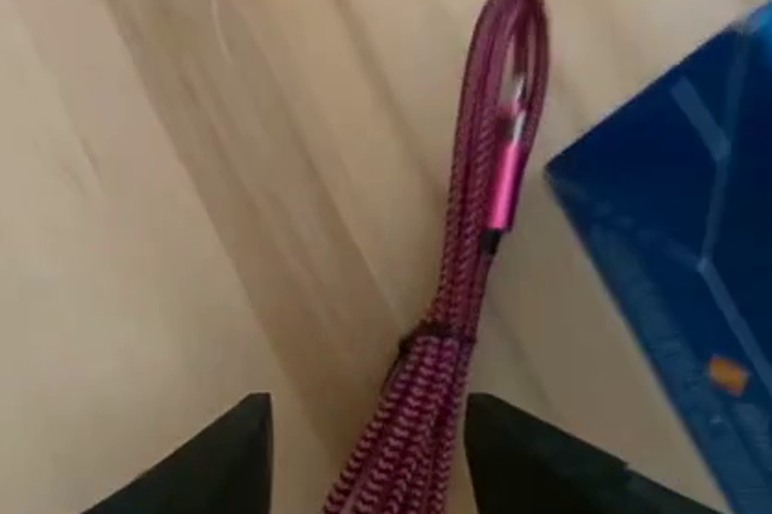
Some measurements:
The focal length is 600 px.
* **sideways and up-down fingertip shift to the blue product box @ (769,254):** 6.6 centimetres right and 2.9 centimetres up
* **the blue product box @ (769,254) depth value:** 10.1 centimetres
